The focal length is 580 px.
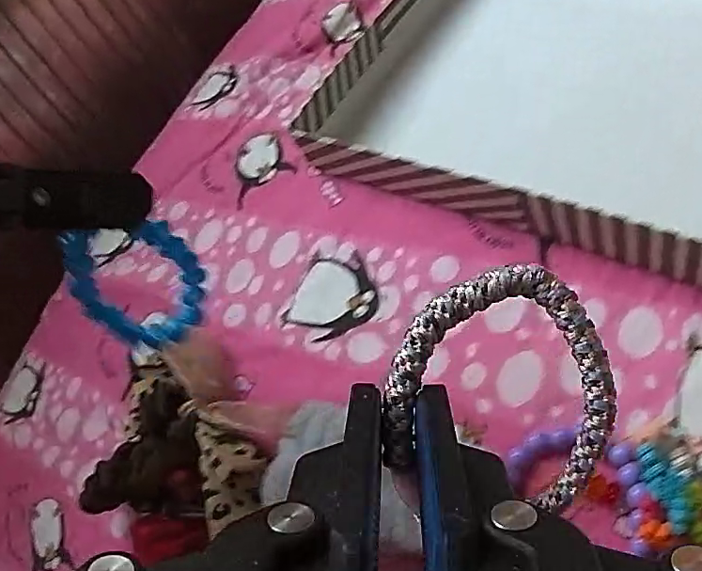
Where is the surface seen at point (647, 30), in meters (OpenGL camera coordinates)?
(0.179, 0.154, -0.295)

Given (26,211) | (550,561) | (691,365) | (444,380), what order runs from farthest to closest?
(444,380), (691,365), (26,211), (550,561)

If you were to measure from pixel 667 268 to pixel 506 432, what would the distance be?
0.096 m

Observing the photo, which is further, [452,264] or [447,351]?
[452,264]

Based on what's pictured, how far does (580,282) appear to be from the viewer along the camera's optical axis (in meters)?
0.240

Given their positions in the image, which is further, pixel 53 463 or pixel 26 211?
pixel 53 463

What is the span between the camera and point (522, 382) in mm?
228

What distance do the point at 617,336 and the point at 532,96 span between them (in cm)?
15.4

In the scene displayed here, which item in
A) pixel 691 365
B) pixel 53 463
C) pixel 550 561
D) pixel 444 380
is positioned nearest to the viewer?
pixel 550 561

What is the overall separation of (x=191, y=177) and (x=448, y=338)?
225 mm

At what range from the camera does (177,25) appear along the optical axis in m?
0.573

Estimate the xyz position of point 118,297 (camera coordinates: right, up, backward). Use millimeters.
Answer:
(-151, -9, -355)

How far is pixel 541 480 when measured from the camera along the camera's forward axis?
0.203m

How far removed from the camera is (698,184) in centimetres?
23.5

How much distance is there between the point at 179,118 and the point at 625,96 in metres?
0.322

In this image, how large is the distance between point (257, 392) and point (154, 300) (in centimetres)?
10.6

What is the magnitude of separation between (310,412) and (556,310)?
0.121 m

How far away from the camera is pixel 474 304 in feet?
0.394

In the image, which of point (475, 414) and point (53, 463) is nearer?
point (475, 414)

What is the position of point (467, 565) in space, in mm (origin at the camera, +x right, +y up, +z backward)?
(15, -38, -71)

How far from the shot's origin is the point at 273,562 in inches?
2.77

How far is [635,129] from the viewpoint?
0.265 m

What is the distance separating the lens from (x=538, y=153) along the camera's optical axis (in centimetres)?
28.2
